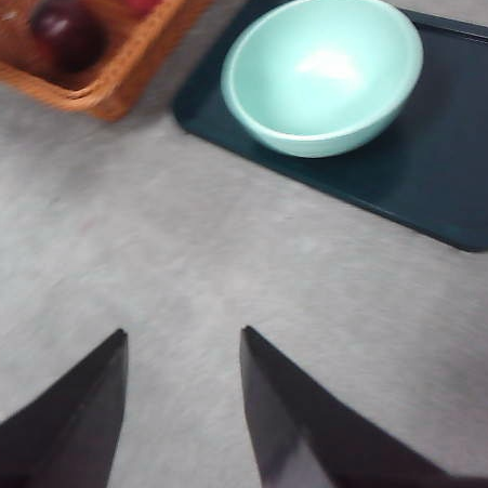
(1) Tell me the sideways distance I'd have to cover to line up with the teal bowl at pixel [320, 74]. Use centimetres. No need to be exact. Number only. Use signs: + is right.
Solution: 11
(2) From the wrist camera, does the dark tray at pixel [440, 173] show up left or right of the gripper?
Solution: right
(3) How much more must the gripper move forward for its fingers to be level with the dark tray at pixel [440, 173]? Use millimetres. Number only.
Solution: 205
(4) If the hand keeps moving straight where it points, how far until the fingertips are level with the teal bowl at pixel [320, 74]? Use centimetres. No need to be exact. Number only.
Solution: 29
